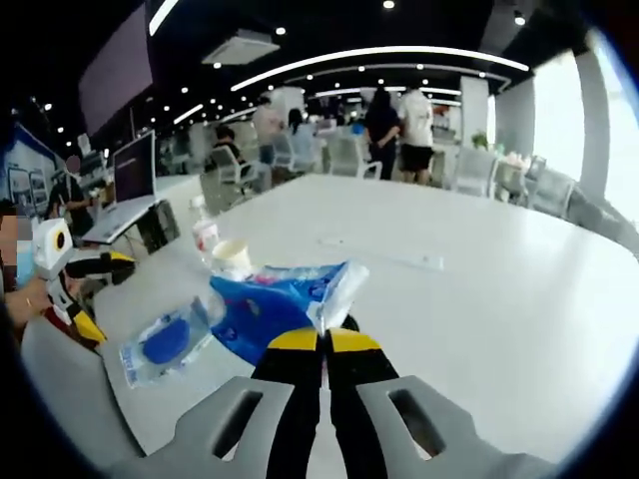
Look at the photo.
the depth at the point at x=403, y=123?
About 212 cm
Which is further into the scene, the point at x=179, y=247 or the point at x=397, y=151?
The point at x=397, y=151
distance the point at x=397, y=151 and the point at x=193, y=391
About 272 cm
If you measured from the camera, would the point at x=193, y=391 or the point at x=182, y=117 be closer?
The point at x=193, y=391
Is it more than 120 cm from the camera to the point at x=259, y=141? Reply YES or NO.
YES
